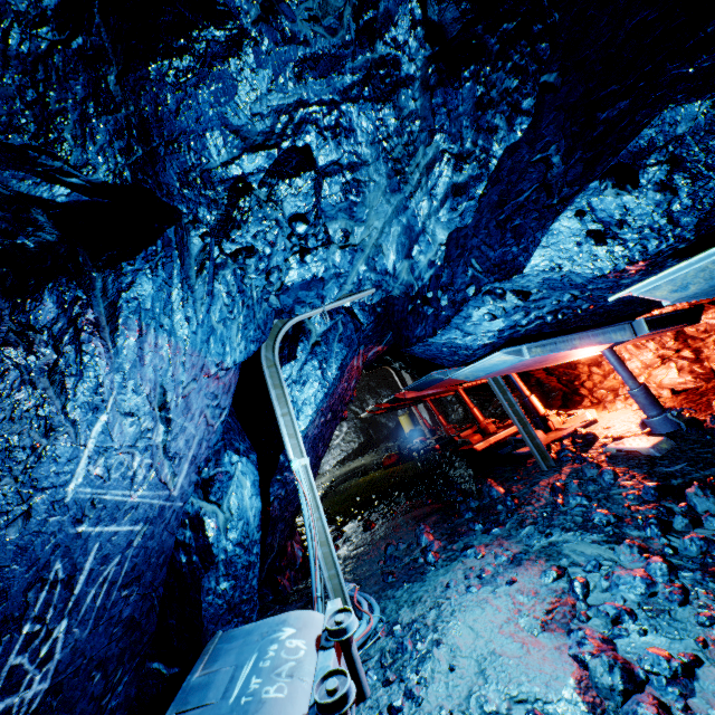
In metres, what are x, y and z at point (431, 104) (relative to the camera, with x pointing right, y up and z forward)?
(0.61, 2.07, 2.92)

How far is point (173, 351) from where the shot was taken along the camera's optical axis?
281 cm

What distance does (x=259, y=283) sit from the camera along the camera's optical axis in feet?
12.1

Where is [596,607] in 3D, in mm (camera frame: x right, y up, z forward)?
(1948, -2039, 2920)

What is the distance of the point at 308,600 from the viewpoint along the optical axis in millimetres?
5316

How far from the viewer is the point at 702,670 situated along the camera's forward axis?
2176 millimetres

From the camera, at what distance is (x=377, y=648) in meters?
3.55

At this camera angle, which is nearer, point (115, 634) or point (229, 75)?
point (229, 75)

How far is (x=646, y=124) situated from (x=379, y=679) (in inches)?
177

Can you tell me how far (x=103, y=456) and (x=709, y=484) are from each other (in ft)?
18.2

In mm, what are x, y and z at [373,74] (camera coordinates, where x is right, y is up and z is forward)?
(122, 2135, 2695)

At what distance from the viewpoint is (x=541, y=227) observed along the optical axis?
279 cm

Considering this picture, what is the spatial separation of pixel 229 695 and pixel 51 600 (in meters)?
1.43

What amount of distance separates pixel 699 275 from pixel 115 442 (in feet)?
12.8

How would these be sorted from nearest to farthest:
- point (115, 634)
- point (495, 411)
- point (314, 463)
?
point (115, 634) < point (314, 463) < point (495, 411)

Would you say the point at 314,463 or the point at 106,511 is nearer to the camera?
the point at 106,511

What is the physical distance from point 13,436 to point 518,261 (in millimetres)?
3559

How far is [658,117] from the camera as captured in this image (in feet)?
6.26

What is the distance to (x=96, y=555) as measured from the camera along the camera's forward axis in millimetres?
2385

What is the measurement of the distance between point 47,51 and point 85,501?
8.04 feet

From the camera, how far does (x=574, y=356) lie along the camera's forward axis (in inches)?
211

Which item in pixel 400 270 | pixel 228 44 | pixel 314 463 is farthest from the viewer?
pixel 314 463

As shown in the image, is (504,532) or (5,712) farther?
(504,532)
